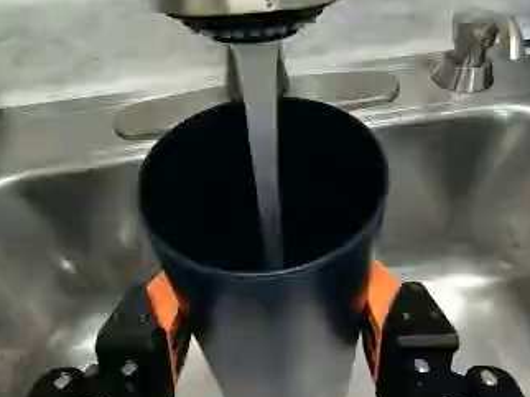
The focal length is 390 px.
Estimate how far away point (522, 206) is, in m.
0.37
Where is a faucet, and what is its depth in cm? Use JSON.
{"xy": [463, 70], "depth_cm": 35.3}
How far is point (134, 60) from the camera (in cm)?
39.0
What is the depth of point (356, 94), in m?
0.36
